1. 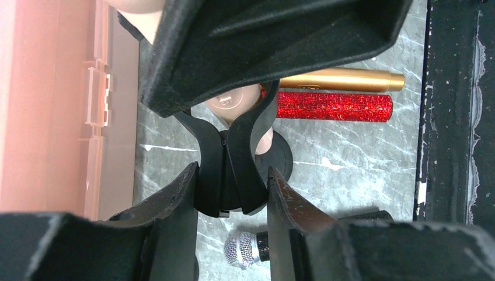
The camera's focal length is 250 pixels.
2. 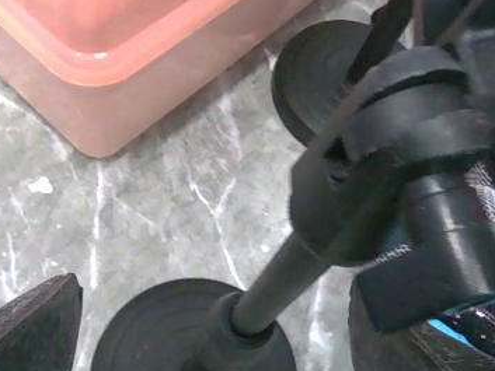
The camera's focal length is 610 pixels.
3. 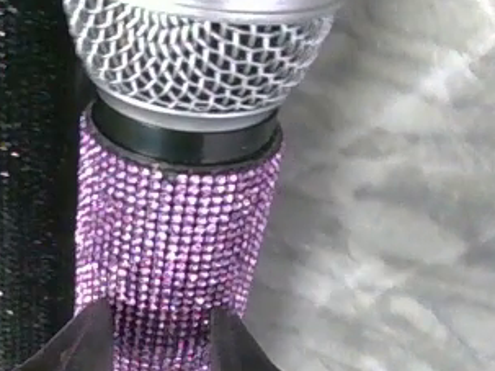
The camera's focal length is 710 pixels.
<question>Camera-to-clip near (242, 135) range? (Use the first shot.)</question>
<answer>approx. 5.0 inches</answer>
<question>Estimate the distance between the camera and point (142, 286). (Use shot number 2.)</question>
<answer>approx. 13.4 inches</answer>
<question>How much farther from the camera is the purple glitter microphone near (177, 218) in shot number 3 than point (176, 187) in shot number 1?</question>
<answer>1.1 inches</answer>
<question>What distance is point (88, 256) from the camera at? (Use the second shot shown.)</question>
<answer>approx. 13.4 inches</answer>
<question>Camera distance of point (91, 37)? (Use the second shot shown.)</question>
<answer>approx. 9.9 inches</answer>
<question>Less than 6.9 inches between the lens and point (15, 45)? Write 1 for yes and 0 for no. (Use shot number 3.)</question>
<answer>1</answer>
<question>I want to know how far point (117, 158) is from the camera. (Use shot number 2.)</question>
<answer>approx. 14.6 inches</answer>
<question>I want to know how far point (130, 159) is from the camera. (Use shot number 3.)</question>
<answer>approx. 5.0 inches</answer>
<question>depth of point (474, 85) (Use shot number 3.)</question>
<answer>approx. 5.8 inches</answer>
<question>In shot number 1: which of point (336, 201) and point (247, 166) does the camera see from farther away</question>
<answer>point (336, 201)</answer>
